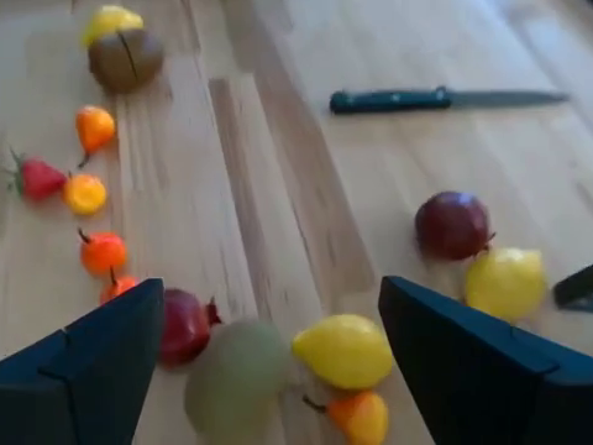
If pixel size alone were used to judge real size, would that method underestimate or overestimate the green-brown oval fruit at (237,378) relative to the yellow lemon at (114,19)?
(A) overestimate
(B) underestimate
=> (A) overestimate
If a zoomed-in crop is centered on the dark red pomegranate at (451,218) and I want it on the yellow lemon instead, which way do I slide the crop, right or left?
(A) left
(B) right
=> (A) left
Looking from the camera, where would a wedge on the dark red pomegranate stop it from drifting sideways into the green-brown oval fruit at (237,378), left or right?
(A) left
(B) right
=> (A) left
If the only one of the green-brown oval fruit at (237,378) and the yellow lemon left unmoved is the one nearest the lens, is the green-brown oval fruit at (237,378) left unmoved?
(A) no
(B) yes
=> (B) yes
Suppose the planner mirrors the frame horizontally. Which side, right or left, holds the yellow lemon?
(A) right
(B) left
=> (A) right
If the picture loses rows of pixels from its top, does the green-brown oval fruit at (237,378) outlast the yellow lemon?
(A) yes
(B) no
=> (A) yes
